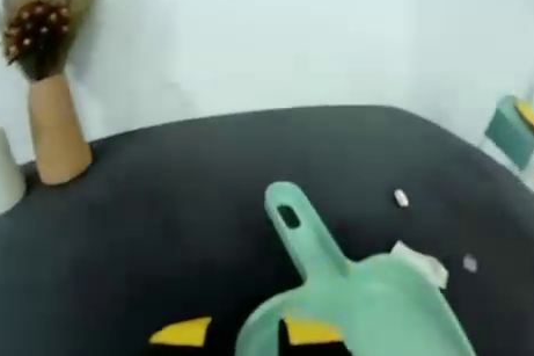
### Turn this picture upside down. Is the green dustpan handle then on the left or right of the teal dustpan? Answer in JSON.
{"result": "right"}

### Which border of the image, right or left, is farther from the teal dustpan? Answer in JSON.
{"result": "left"}

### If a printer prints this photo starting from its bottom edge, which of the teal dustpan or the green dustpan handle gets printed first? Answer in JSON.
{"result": "the teal dustpan"}

